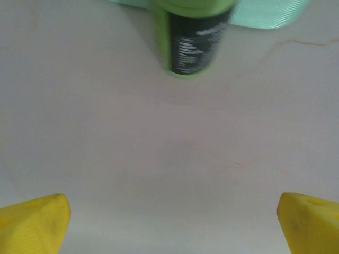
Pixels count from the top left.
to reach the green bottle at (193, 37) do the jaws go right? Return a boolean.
True
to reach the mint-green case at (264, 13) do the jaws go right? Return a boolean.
True
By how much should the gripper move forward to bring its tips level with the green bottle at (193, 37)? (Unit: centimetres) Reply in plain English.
Depth-wise, along the approach, the green bottle at (193, 37) lies in front of the fingers by 5.2 cm.
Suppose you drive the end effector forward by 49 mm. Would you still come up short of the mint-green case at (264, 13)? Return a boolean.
True
